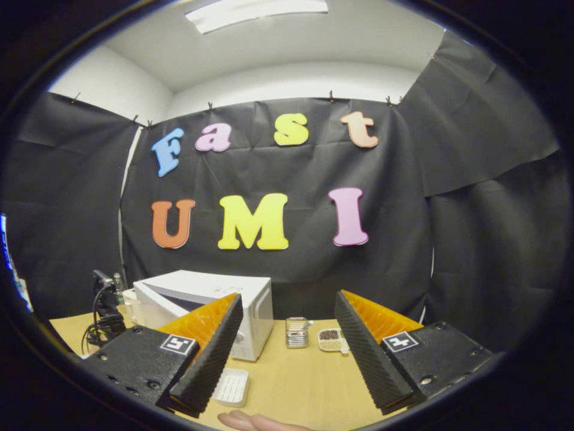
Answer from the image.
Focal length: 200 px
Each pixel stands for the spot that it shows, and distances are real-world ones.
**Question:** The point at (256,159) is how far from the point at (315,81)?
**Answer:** about 94.3 cm

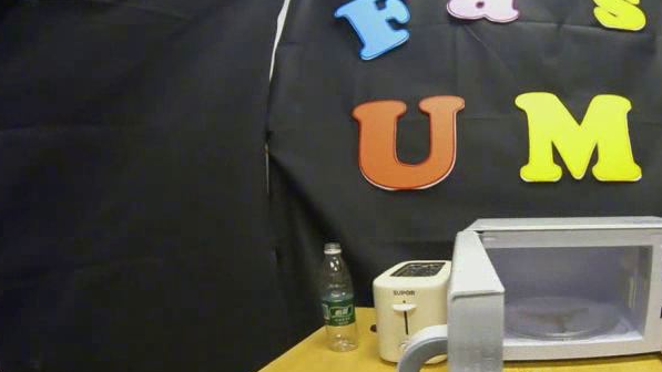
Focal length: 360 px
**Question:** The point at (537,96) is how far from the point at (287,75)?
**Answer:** about 72.7 cm

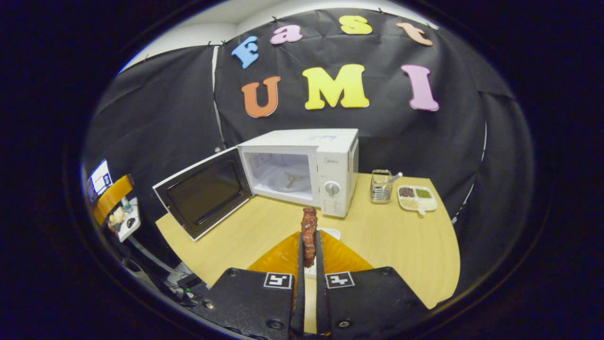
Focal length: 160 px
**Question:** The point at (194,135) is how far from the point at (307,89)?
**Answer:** about 91.9 cm

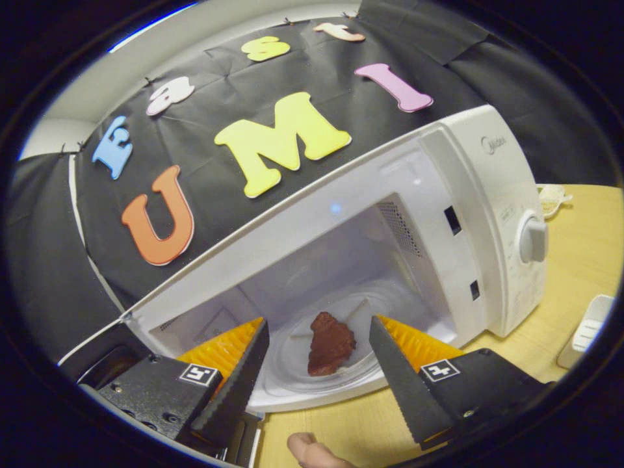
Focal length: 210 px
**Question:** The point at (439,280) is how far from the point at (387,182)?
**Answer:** about 10.0 cm

